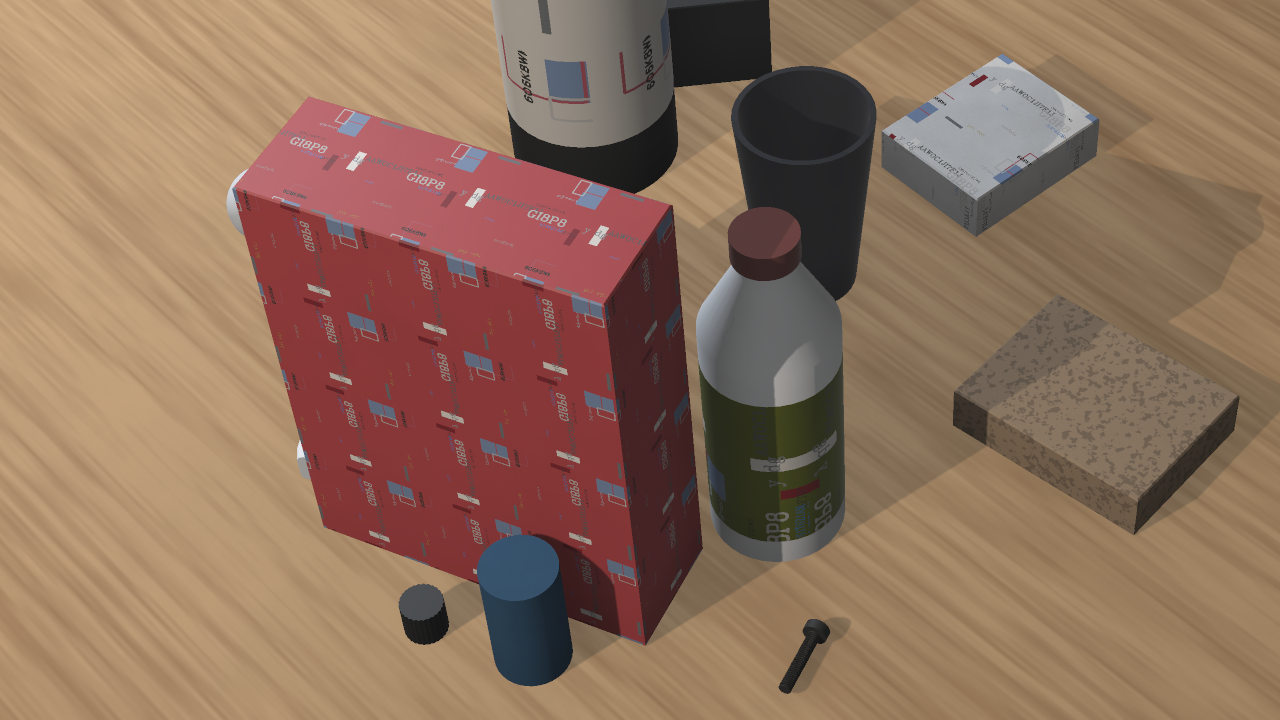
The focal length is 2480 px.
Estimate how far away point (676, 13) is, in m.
1.311
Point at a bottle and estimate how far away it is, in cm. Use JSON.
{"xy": [772, 395], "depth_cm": 104.6}
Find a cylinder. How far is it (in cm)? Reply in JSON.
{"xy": [525, 609], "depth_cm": 105.4}
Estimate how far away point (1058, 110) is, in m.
1.277
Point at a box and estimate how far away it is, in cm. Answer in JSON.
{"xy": [989, 144], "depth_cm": 126.4}
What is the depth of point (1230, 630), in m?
1.089
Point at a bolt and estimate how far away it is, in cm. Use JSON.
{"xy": [812, 638], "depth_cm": 109.3}
